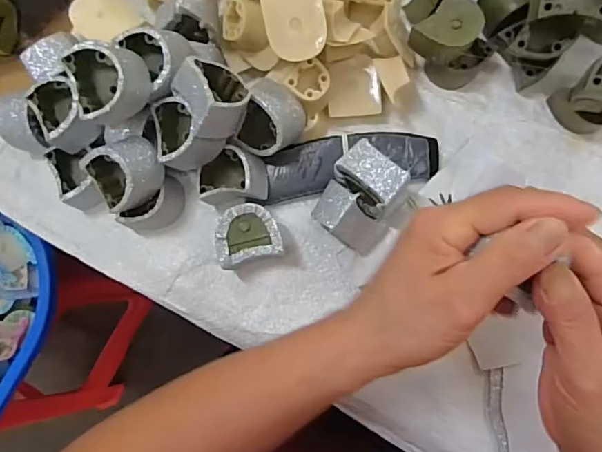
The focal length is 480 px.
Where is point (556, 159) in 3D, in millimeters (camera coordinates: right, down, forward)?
(204, -53, 382)

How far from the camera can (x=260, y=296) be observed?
1.254 feet

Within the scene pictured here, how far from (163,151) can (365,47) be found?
0.606 ft

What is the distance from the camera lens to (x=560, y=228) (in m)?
0.210

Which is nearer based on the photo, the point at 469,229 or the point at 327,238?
the point at 469,229

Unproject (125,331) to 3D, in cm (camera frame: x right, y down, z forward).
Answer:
(-33.5, 20.1, 91.2)

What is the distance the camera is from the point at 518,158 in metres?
0.381

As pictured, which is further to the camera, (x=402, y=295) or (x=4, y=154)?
(x=4, y=154)

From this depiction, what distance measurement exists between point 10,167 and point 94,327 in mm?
756

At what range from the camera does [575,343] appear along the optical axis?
0.228 metres

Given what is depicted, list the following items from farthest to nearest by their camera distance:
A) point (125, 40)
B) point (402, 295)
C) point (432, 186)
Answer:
1. point (432, 186)
2. point (125, 40)
3. point (402, 295)

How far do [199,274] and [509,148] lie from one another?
0.269 meters

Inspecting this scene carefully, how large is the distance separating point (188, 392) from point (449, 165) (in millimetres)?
256

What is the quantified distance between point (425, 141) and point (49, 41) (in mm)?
301

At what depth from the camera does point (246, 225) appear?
363 mm

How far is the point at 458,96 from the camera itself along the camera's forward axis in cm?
39.3

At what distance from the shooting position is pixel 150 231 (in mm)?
391

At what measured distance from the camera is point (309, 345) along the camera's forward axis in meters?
0.254

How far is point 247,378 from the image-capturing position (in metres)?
0.262

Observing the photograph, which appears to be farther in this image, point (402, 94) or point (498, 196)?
point (402, 94)

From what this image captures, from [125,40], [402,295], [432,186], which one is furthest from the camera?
[432,186]

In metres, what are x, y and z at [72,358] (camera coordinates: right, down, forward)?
(-0.490, 0.284, 1.027)

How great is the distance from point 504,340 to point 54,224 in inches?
14.61
